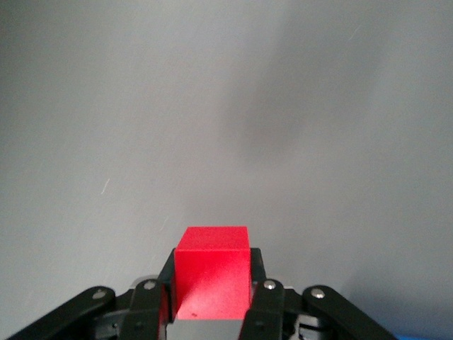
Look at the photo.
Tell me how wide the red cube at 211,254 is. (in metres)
0.036 m
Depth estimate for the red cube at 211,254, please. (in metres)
0.133 m
